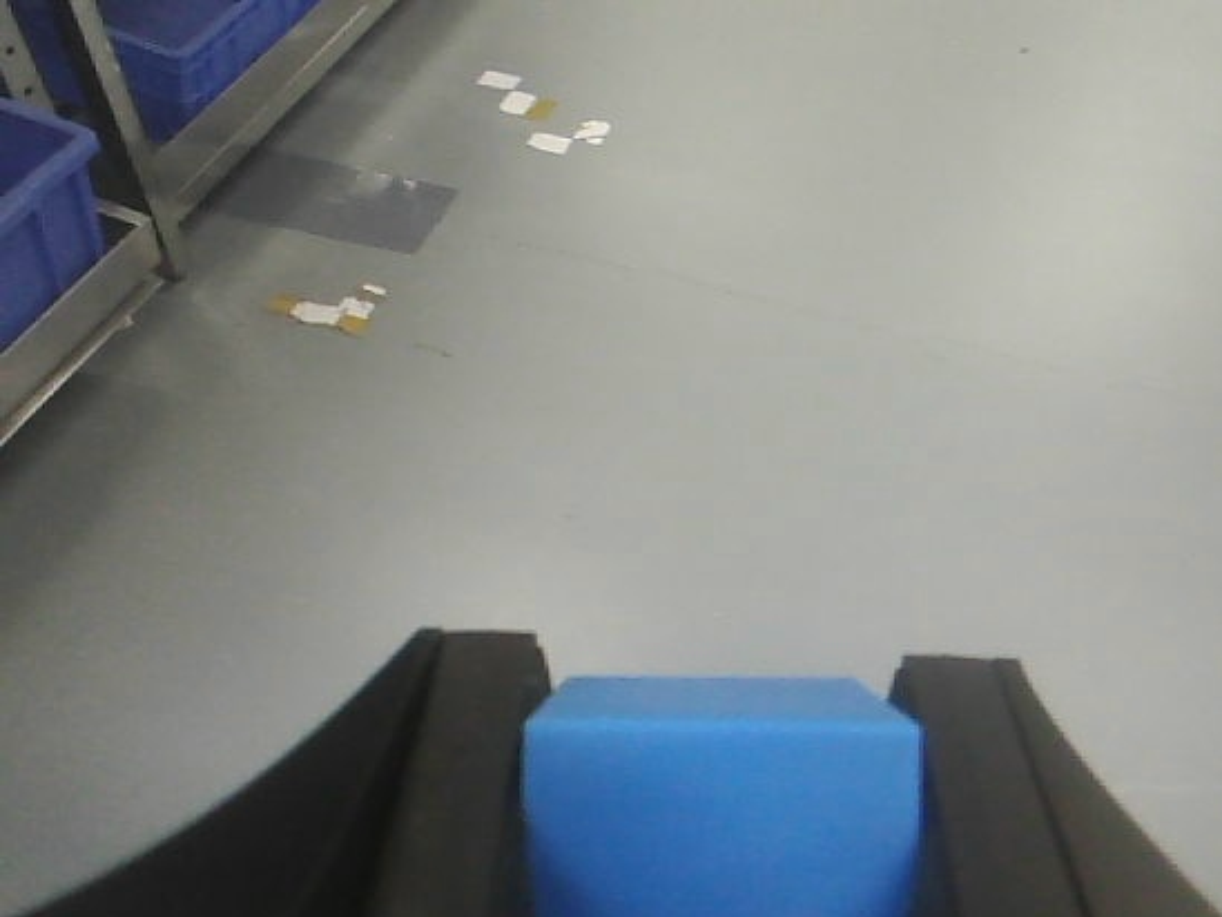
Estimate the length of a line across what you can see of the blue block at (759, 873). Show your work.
Physical size ≈ 3.3 cm
Opposite edges: (531, 873), (915, 873)
Size in pixels = 915 - 531 = 384 px
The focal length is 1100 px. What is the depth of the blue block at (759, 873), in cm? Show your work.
Depth = focal length · physical size / size in pixels = 1100 · 3.3 / 384 = 9.5 cm
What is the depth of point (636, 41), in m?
1.865
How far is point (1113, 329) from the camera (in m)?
1.512
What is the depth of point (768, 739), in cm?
9.6
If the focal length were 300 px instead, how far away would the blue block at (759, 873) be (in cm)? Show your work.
Depth = focal length · physical size / size in pixels = 300 · 3.3 / 384 = 2.6 cm
